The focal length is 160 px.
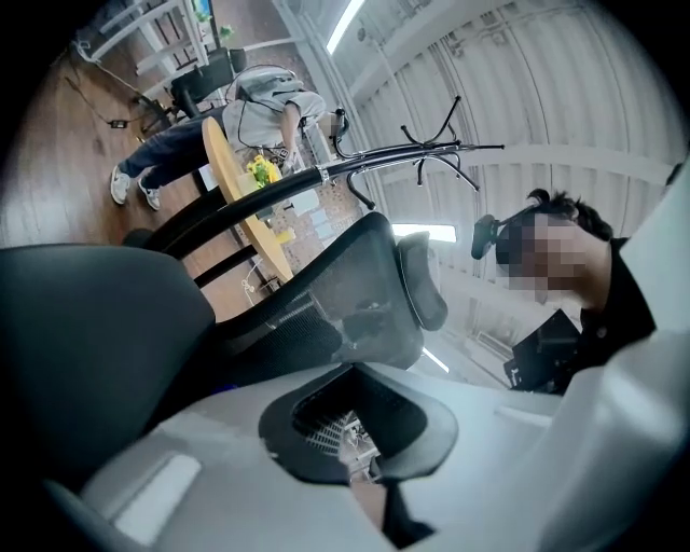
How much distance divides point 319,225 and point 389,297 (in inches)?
98.29

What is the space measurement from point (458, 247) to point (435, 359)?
7.921 ft

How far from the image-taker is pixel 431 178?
183.9 cm

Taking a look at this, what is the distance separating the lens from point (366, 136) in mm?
2137

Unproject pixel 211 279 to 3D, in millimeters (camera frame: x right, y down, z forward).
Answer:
(-807, 3, 790)

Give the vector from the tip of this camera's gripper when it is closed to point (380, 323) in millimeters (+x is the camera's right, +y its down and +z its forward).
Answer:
(72, 64, 304)

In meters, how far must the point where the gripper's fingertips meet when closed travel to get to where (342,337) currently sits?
0.259

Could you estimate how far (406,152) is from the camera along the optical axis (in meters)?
0.385

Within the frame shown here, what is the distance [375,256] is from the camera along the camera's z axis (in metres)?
0.381

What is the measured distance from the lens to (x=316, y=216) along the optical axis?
8.458 ft

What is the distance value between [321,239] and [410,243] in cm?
247.2

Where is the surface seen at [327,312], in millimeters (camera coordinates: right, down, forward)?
(-46, 67, 327)

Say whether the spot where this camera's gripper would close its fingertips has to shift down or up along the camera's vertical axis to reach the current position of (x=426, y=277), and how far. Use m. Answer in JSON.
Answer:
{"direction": "up", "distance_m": 0.059}

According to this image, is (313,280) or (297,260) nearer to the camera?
(313,280)

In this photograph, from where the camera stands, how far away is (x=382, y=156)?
366 millimetres

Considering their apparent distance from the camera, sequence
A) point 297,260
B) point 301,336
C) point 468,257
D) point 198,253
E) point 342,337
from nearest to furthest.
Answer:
point 301,336 < point 342,337 < point 198,253 < point 468,257 < point 297,260

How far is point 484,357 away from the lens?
1984 millimetres

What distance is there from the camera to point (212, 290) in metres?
1.113

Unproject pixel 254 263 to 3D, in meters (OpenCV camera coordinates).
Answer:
(-1.416, -0.236, 2.236)

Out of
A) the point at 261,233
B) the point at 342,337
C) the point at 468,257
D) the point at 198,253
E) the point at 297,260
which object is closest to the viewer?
the point at 342,337

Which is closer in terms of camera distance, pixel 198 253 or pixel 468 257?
pixel 198 253

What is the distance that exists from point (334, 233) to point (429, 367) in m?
3.620

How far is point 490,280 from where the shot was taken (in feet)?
5.775

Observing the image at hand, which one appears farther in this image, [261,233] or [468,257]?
[468,257]

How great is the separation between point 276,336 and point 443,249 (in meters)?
2.604

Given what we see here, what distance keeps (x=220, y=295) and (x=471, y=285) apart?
296.3cm

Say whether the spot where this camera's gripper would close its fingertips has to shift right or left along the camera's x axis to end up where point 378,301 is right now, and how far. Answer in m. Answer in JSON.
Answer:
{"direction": "right", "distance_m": 0.066}
